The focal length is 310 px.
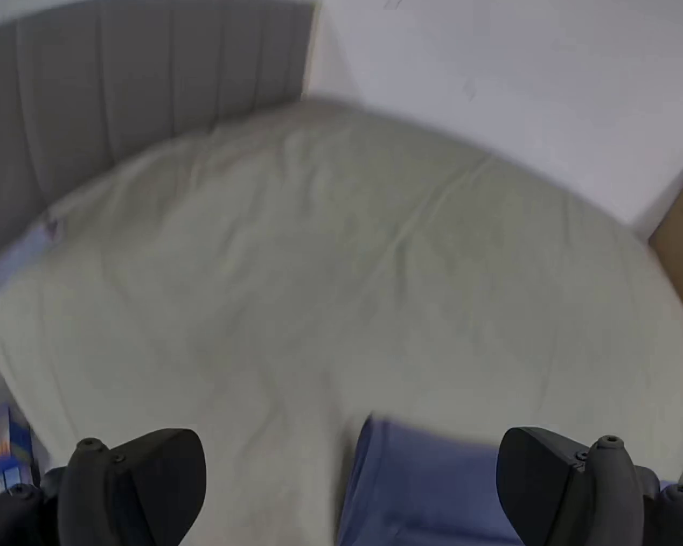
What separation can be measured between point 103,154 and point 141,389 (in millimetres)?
472

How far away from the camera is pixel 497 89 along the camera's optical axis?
2.664 feet

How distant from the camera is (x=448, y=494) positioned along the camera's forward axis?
201mm

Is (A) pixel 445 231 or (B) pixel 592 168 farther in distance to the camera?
(B) pixel 592 168

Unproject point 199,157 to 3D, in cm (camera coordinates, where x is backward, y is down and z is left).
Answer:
(-54.8, -23.4, 28.7)

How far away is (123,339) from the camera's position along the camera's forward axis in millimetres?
255

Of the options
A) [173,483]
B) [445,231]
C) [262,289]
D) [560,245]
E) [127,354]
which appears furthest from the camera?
[560,245]

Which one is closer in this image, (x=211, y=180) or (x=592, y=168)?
(x=211, y=180)

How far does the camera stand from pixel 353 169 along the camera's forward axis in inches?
23.25

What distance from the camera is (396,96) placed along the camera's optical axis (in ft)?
3.175

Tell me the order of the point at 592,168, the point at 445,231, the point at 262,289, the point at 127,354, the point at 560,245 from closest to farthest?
the point at 127,354 → the point at 262,289 → the point at 445,231 → the point at 560,245 → the point at 592,168

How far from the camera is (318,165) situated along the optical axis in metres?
0.579

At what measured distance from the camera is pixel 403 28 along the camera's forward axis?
805 millimetres

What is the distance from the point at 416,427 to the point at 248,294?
0.720 ft

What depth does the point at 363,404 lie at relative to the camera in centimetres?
25.5

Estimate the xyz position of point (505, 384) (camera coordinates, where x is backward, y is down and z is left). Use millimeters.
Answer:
(-288, 121, -179)

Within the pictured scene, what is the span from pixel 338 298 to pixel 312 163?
0.350m

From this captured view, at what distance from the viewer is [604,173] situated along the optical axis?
789 mm

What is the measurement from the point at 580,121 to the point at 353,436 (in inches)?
45.00

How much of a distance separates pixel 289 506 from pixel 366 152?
26.70 inches

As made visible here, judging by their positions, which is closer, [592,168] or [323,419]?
[323,419]

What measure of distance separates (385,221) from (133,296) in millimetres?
367

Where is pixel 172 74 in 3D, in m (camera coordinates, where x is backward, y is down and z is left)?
(-0.492, -0.418, 0.355)
